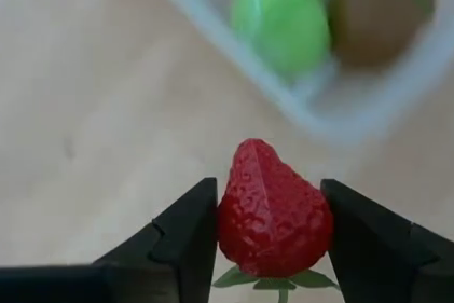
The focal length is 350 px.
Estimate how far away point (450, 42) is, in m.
0.20
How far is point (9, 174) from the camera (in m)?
0.21
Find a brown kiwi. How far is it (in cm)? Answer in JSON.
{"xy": [382, 5], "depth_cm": 15.7}
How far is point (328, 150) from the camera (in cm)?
20.0
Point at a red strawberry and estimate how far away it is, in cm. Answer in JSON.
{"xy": [274, 210], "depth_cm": 8.3}
